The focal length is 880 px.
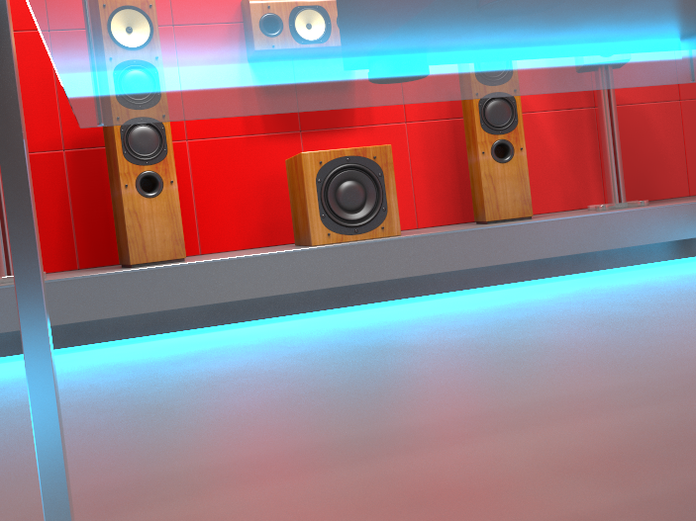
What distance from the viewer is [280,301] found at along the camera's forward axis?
335cm

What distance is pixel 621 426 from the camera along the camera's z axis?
4.25 ft

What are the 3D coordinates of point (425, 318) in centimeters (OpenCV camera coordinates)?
(25, 19, 279)

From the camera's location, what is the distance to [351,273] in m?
3.21

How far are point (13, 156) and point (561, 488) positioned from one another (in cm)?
72

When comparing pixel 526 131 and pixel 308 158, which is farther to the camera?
pixel 526 131

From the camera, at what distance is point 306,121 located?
3.95m

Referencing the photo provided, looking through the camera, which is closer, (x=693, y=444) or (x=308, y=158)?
(x=693, y=444)

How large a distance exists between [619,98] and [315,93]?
152 inches

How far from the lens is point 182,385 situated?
2120 mm

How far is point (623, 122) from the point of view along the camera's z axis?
4.34 metres

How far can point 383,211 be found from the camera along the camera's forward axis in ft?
11.9

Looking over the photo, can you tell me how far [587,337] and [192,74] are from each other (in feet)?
5.35

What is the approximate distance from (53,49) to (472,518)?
28.1 inches

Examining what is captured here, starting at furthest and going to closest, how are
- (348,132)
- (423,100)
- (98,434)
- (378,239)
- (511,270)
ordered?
(348,132) > (511,270) > (378,239) > (98,434) > (423,100)

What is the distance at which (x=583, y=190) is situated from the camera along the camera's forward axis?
4.30 metres

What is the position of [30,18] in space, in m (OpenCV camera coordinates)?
(-1.30, -1.00, 3.67)

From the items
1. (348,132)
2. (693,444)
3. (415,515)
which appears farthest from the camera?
(348,132)

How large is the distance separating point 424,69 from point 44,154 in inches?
128

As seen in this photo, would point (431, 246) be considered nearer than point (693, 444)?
No

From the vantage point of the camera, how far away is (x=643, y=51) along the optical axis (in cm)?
75

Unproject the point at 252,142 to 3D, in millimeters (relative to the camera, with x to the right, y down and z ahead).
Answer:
(-418, -521, 3900)

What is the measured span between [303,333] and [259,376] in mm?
678
